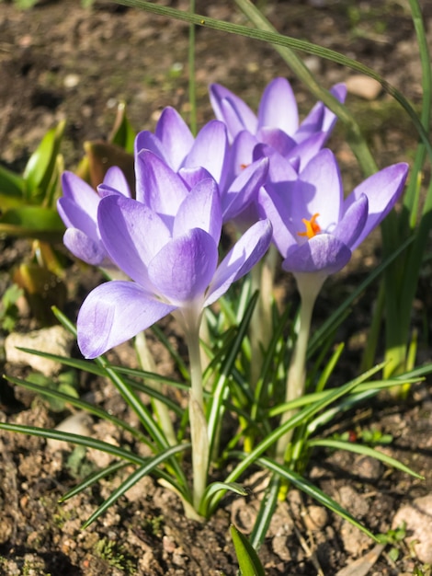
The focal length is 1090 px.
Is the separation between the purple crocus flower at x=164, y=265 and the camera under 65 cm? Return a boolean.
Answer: true
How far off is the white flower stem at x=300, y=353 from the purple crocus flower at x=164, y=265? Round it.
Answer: 10 cm
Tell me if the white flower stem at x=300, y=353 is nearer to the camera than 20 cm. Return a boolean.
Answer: false
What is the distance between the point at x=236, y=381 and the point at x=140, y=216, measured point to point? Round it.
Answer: 11 cm
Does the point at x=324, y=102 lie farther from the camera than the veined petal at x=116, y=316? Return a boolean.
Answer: true
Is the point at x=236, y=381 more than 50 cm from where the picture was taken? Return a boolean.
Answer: false
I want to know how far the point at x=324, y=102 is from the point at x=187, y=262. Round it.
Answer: 11 cm
